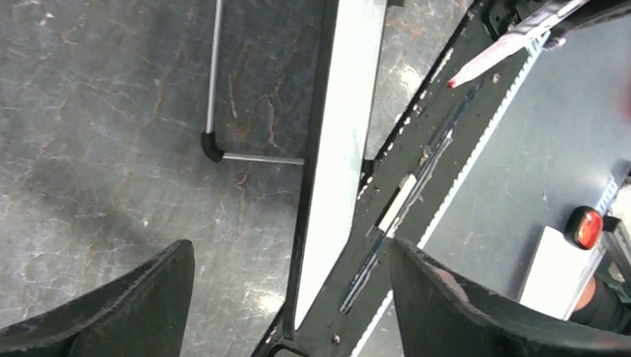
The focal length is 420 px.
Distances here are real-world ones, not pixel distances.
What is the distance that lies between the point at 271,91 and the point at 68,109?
0.152 meters

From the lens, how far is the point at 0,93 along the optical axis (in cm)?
24.8

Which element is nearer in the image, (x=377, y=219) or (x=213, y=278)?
(x=213, y=278)

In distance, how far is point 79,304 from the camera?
0.085 m

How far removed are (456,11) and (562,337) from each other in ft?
1.458

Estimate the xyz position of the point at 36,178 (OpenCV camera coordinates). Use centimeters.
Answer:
(-18.6, 0.0, 26.7)

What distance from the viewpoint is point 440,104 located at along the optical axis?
46.6cm

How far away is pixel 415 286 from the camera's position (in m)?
0.115

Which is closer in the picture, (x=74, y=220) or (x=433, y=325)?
(x=433, y=325)

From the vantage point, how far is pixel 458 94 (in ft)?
1.569

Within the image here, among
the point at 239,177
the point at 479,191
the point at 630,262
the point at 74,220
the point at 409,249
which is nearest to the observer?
the point at 409,249

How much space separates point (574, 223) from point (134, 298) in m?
0.736

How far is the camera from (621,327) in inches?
38.37

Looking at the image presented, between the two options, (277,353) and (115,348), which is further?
(277,353)

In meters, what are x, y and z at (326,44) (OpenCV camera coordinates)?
(0.004, -0.057, 0.180)

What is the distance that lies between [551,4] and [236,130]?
8.90 inches

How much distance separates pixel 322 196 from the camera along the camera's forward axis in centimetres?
21.6

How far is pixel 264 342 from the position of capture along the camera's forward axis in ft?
1.314

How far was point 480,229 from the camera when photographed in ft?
1.817

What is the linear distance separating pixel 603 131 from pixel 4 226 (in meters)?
0.793

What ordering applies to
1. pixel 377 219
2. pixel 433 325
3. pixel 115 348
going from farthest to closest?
pixel 377 219
pixel 433 325
pixel 115 348

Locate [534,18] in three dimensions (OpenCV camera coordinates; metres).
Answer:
(0.102, -0.074, 0.202)

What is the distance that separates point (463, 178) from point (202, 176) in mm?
324
